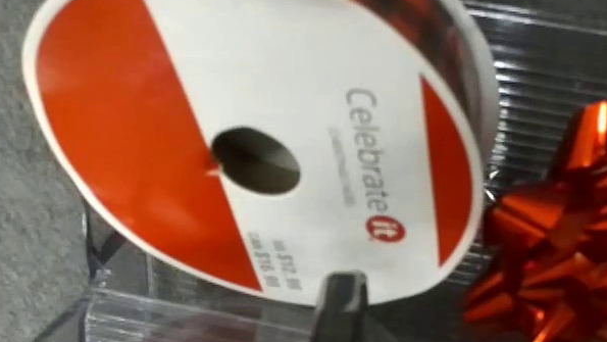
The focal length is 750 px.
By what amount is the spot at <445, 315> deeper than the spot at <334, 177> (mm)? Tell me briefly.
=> 57 mm more distance.
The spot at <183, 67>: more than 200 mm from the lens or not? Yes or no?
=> No
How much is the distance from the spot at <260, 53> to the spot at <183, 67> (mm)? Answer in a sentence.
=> The distance is about 17 mm.
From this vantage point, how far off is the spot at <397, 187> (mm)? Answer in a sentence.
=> The spot at <397, 187> sits about 154 mm away.
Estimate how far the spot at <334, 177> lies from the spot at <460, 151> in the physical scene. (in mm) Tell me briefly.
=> Somewhere around 29 mm.
